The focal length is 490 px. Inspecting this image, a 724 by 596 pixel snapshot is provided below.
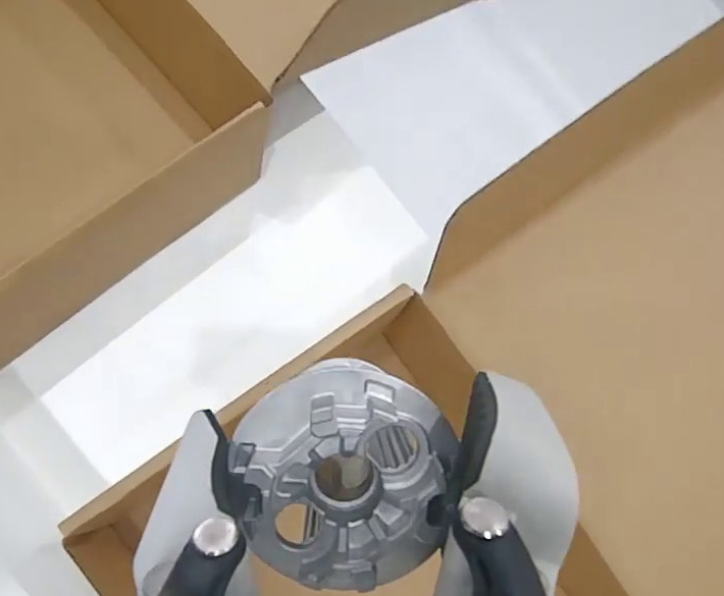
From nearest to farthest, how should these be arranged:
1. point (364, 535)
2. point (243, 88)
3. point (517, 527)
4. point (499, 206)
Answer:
point (517, 527)
point (364, 535)
point (499, 206)
point (243, 88)

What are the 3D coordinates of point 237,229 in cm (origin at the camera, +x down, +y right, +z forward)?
(-4.2, -8.2, 33.1)

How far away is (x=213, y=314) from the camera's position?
0.312 meters

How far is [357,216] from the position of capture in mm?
351

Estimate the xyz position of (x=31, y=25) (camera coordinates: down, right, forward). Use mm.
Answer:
(-178, -216, 340)

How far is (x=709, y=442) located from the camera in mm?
244

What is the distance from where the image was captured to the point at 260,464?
4.12 inches

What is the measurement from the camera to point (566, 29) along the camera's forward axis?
124.4cm

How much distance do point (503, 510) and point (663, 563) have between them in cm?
23.8

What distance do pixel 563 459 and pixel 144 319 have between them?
0.275 meters

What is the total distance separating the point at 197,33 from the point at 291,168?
0.093 meters

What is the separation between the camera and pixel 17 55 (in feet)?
1.092

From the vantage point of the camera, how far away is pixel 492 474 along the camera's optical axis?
0.087 meters

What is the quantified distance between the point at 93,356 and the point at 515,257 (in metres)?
0.247

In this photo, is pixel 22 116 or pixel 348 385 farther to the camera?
pixel 22 116

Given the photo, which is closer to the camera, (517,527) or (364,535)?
(517,527)

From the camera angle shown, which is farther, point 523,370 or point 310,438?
point 523,370

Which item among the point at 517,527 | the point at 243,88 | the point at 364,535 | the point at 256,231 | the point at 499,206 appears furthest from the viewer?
the point at 256,231

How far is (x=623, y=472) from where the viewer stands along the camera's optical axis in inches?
9.76

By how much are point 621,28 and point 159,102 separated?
1.338 m

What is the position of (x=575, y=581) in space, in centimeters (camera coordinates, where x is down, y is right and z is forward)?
(17.7, 13.4, 27.9)

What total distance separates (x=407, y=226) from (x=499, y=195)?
12.9 centimetres

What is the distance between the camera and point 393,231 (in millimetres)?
351
